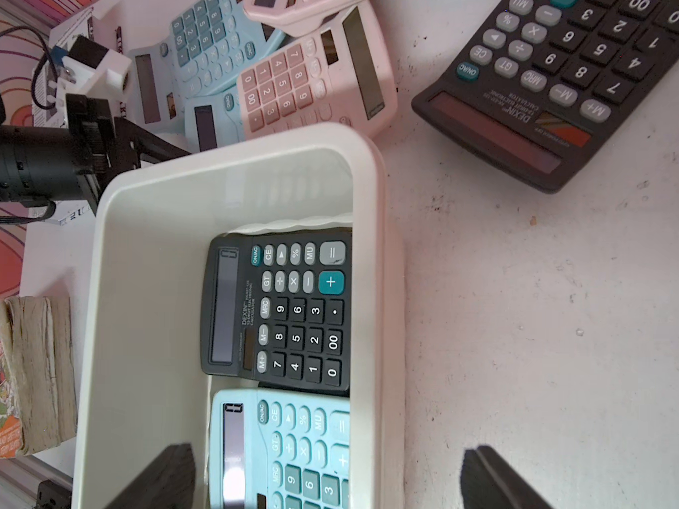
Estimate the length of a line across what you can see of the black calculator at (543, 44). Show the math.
Real size ≈ 12.2 cm
Opposite edges: (498, 4), (626, 117)
Size in the image = sqrt((626 - 498)^2 + (117 - 4)^2) = 171 px
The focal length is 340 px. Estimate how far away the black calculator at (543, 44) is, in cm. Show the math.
Distance = focal length * real size / size in the image = 340 * 12.2 / 171 = 24.3 cm
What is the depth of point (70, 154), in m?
0.268
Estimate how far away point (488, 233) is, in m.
0.259
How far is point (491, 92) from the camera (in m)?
0.242
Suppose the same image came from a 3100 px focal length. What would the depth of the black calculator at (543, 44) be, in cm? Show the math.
Distance = focal length * real size / size in the image = 3100 * 12.2 / 171 = 221.2 cm
